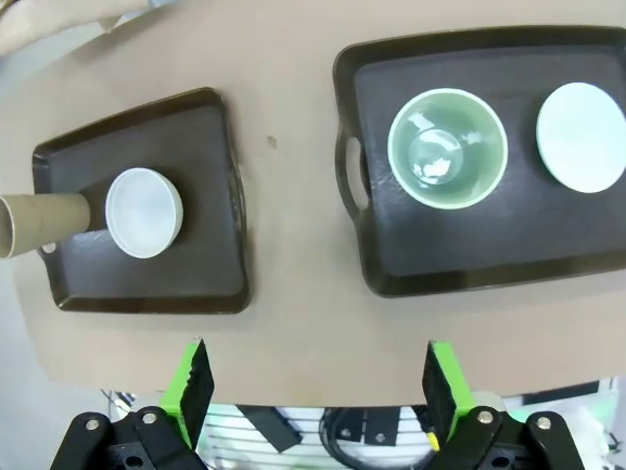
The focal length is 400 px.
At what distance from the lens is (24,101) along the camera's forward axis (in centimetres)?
60.2

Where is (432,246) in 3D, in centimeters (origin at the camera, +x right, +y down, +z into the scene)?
(13.7, 1.3, 43.9)

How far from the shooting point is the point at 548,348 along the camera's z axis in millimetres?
409

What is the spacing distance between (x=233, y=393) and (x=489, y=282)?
0.402m

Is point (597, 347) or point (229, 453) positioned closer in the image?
point (597, 347)

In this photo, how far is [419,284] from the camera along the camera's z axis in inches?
17.43

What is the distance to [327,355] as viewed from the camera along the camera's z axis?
50.2 cm

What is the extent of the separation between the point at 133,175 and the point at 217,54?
0.197 m

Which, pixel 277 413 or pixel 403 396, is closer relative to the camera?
pixel 403 396

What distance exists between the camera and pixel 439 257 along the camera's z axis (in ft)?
1.438

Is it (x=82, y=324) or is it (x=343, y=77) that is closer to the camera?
(x=343, y=77)

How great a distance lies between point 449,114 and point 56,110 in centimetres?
64.1

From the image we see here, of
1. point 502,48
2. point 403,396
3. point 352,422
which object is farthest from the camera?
point 352,422

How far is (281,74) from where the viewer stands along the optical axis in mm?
462

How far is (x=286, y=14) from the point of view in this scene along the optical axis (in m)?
0.449

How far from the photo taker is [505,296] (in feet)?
1.377

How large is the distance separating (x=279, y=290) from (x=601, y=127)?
1.415 ft

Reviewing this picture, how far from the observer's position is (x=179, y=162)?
51.9 centimetres

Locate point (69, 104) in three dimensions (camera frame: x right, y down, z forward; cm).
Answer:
(-42.3, -23.2, 57.6)

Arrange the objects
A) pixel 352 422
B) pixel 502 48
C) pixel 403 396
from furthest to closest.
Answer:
pixel 352 422, pixel 403 396, pixel 502 48

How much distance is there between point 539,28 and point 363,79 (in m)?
0.216

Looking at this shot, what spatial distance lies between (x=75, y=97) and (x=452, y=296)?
0.667m

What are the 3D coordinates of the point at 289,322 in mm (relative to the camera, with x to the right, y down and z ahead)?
(-31, 115, 509)
